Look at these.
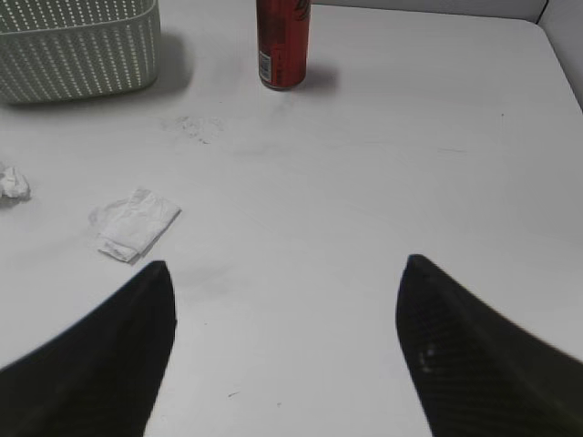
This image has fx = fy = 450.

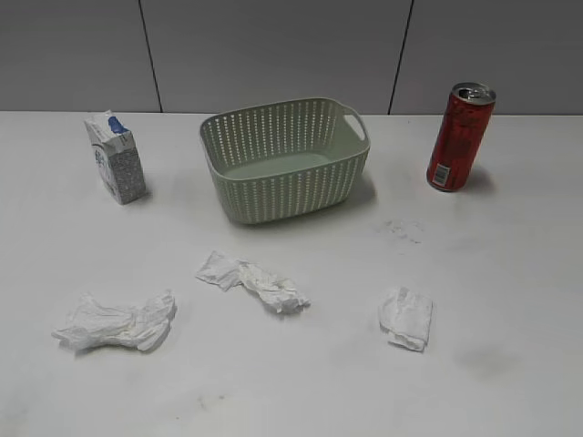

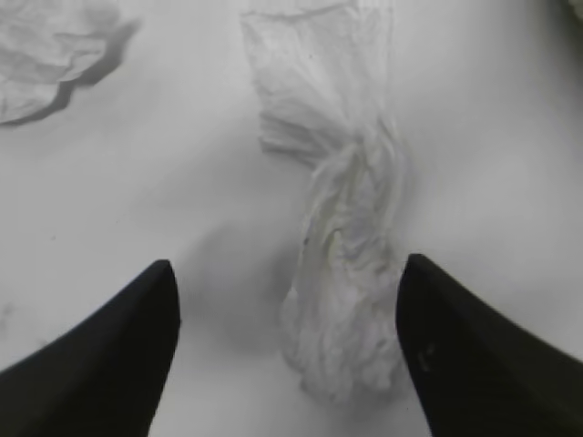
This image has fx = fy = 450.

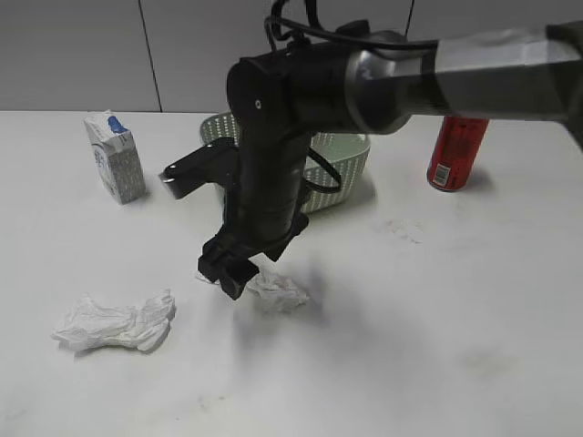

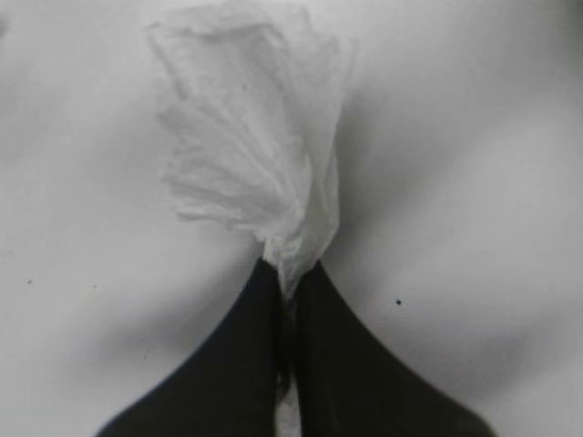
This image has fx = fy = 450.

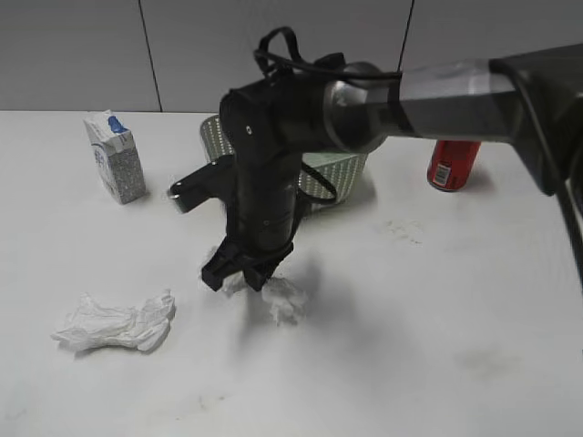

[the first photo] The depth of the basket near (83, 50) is 43.1 cm.
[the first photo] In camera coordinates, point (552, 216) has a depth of 40.0 cm.
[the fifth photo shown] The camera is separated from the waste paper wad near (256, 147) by 11.1 cm.
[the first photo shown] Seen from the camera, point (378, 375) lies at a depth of 31.1 cm.
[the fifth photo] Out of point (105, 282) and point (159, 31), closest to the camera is point (159, 31).
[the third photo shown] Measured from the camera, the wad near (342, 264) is 14.7 cm away.
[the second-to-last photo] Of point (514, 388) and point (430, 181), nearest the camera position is point (430, 181).
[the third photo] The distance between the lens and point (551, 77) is 14.1 cm.
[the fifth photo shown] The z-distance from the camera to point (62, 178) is 12.3 cm.
